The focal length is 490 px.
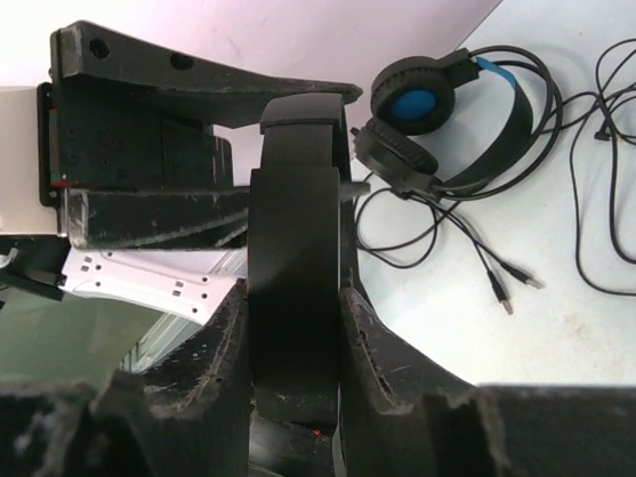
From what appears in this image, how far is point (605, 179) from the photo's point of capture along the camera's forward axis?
1.470 feet

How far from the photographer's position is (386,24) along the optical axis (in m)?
0.691

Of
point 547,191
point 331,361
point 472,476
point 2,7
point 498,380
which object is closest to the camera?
point 472,476

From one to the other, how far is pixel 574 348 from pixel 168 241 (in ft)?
1.170

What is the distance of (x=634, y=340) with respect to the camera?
0.385 meters

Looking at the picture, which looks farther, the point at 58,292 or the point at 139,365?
the point at 139,365

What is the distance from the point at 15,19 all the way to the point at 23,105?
0.493m

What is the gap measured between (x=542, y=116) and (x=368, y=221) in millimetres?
246

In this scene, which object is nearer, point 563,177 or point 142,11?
point 563,177

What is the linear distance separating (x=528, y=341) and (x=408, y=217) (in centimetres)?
21.5

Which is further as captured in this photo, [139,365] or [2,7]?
[139,365]

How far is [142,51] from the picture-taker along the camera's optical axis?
0.195 meters

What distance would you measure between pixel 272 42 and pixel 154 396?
0.665m

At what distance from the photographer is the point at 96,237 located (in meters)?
0.177

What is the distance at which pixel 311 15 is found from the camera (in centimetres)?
65.5

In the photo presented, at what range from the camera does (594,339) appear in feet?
1.330

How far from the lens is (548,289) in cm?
44.7

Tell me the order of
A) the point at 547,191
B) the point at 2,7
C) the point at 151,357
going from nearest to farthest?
1. the point at 547,191
2. the point at 2,7
3. the point at 151,357

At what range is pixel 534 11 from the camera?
1.920ft

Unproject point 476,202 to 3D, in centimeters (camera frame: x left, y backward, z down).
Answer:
(-17.2, -54.0, -3.9)

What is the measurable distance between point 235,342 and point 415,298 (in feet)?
1.549

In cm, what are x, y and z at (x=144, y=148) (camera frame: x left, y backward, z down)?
(7.6, -21.1, -3.9)

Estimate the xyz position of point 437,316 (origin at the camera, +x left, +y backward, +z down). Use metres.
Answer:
(-0.125, -0.522, 0.082)
